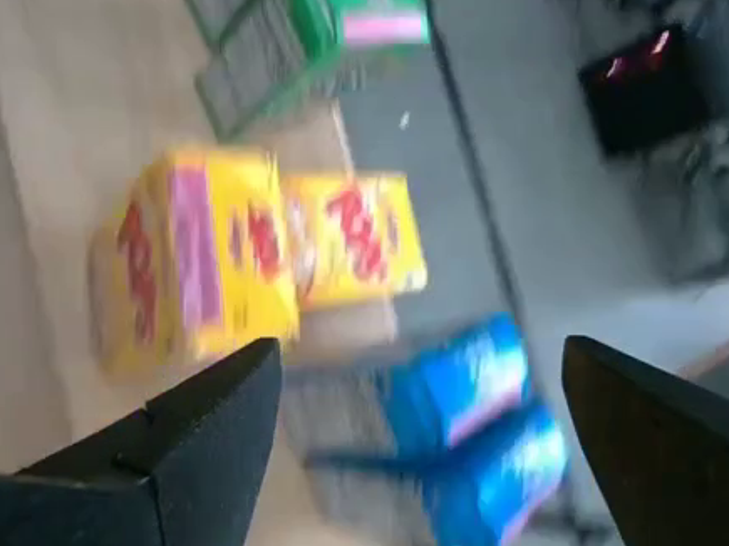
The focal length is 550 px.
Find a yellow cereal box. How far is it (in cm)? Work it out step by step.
Position in the image: (354, 236)
Edges: (346, 177), (364, 299)
Size in the image = sqrt((364 - 346)**2 + (299 - 177)**2) = 123 px
Physical size ~ 7.2 cm
Depth = focal length * physical size / size in the image = 550 * 7.2 / 123 = 32.2 cm
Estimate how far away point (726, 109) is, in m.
2.324
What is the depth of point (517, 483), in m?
0.233
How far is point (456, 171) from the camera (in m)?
1.915
